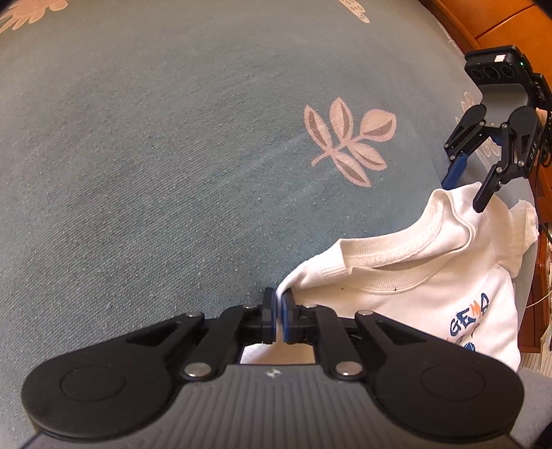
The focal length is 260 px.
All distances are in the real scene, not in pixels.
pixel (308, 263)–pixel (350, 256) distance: 3 cm.
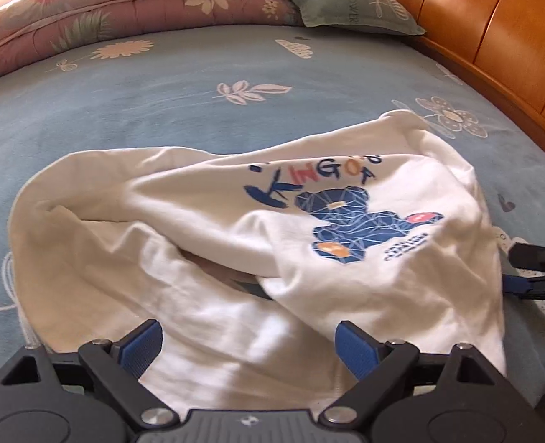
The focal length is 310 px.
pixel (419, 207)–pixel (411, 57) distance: 77 cm.
